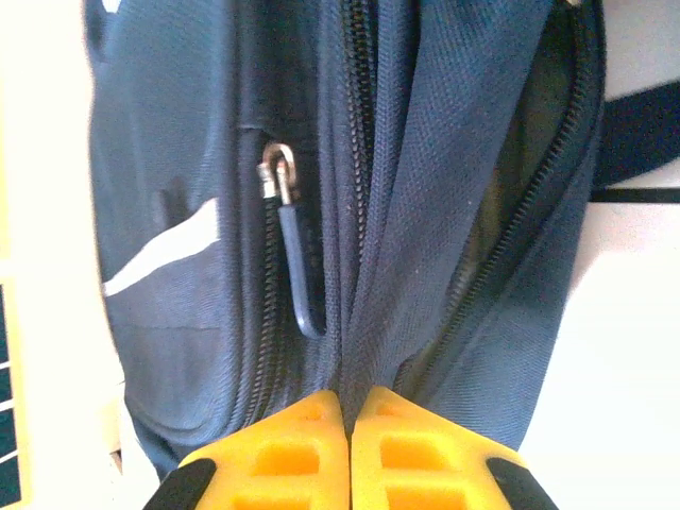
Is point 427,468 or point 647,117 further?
point 647,117

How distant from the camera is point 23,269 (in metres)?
0.54

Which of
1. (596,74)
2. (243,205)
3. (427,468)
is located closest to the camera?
(427,468)

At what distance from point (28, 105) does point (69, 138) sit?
5.5cm

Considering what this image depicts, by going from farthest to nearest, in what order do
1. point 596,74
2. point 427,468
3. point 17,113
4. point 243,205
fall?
point 17,113 → point 243,205 → point 596,74 → point 427,468

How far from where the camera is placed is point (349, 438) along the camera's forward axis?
0.07 meters

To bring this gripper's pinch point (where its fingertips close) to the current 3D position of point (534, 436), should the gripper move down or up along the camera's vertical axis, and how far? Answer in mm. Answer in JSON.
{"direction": "down", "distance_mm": 21}

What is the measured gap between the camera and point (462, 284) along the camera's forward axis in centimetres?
11.5

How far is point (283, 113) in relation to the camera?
0.389 ft

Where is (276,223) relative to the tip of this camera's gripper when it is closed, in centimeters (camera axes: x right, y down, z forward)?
(-2.0, -4.5, 2.6)

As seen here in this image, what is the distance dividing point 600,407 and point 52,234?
62.8 centimetres

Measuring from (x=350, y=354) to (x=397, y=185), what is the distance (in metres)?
0.04

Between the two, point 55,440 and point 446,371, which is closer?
point 446,371

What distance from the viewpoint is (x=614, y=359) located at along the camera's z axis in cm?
11.3

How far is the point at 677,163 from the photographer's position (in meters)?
0.10

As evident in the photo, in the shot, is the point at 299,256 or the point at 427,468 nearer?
the point at 427,468

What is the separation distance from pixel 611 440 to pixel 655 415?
14mm

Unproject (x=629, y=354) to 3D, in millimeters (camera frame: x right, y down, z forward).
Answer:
(77, 25, 110)

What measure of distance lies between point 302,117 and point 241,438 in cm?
8.5

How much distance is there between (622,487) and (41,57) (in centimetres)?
68.3

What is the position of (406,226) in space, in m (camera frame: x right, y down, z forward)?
(0.013, -0.006, 0.082)

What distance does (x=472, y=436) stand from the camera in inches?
2.72

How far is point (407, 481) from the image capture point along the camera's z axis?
5.8cm

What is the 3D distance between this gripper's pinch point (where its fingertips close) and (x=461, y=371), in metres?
0.05

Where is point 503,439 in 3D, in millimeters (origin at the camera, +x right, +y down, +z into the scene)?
(51, 56, 129)

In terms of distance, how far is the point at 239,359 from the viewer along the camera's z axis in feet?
0.41

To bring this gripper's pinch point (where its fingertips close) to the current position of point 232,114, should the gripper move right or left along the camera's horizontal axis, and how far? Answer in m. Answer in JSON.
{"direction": "left", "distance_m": 0.033}
